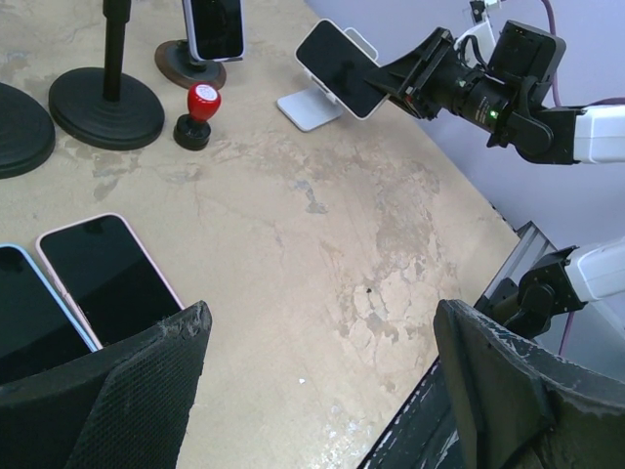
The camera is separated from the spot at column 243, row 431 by 375 mm.
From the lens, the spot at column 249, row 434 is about 376 mm away.
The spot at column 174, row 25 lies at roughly 626 mm from the camera.
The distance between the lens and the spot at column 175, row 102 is 548 mm.
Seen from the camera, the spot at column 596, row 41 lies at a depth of 593 mm.
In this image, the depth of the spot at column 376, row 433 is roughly 426 mm.
